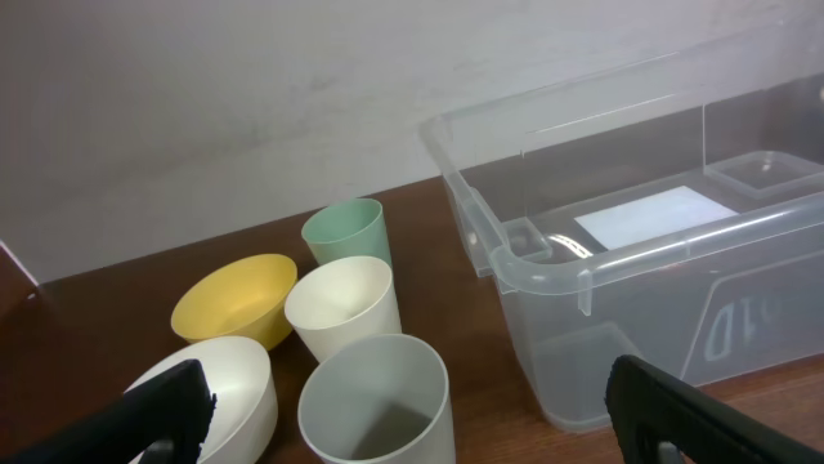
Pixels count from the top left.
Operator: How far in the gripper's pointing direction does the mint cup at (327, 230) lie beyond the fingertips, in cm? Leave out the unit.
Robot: 28.6
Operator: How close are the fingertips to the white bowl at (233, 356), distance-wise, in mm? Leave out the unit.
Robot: 278
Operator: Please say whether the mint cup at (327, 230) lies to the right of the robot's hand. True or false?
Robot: False
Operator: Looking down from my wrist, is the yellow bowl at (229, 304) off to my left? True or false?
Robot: True
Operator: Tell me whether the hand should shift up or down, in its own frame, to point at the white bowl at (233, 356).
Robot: down
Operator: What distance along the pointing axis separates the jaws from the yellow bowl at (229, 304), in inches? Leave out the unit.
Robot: 11.1
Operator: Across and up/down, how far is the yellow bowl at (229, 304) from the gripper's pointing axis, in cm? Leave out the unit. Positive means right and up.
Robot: -18.9, -18.3
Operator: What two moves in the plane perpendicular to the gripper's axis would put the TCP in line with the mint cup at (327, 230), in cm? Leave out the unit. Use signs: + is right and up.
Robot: -8.1, -9.9
